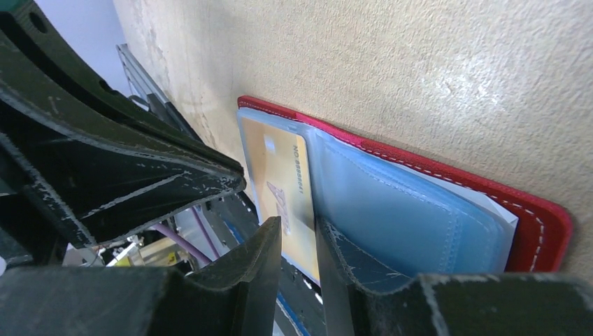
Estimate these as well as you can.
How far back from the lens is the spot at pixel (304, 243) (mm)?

Maybe 161 mm.

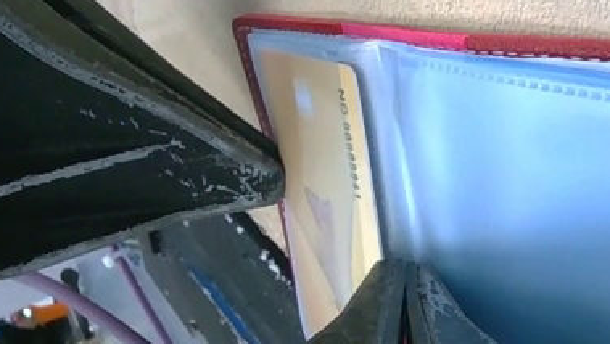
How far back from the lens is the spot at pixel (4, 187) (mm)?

Maybe 163 mm.

